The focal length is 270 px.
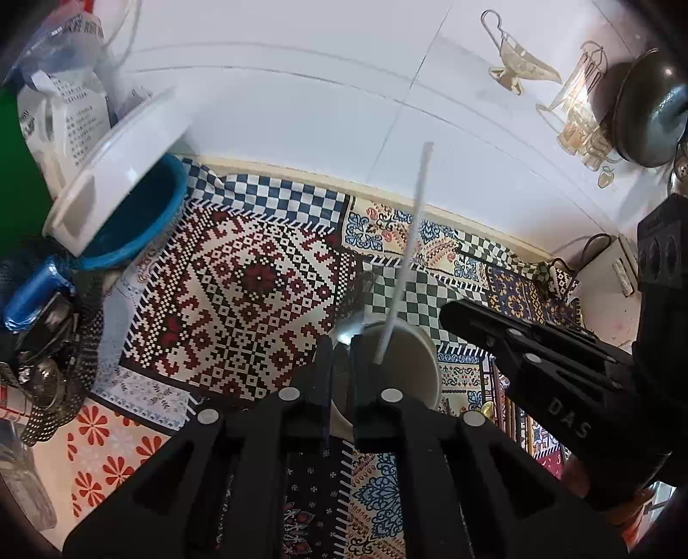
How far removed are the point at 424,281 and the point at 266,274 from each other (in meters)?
0.19

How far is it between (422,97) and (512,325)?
0.25m

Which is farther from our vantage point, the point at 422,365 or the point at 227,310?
the point at 227,310

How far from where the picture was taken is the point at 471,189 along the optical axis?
1.102 ft

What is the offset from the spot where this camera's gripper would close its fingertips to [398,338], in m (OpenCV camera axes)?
(0.039, 0.009, 0.054)

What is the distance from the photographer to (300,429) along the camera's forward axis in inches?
2.79

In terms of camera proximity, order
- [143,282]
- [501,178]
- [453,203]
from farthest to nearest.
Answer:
[453,203]
[501,178]
[143,282]

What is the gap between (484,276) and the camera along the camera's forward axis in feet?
1.27

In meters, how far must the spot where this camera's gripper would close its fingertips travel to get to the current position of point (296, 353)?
0.12

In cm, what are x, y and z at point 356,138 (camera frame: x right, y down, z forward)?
(1.4, -16.5, 28.4)

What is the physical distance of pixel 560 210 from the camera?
0.34 metres

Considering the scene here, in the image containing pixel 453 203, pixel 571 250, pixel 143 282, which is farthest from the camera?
pixel 571 250

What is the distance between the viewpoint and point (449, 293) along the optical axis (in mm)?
328

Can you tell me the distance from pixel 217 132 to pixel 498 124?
34.8 cm

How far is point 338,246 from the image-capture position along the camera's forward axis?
0.32 metres

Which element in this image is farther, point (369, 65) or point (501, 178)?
point (501, 178)

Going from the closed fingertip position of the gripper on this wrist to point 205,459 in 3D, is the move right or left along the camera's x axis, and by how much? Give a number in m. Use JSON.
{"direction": "left", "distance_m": 0.036}

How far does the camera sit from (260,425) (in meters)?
0.07

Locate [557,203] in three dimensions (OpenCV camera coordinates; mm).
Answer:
(365, -126, 330)

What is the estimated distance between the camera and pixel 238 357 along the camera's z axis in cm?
22.2

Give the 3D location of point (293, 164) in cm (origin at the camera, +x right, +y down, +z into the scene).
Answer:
(-6.6, -14.5, 31.6)

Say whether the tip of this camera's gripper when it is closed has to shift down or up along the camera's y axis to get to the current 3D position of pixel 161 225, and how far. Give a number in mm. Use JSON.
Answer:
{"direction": "up", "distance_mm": 86}

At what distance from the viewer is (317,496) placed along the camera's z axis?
0.17 metres

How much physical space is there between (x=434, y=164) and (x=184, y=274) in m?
0.33

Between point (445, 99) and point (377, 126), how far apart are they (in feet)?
0.28

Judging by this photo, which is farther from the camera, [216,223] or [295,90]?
[216,223]

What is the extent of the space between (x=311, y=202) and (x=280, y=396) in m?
0.29
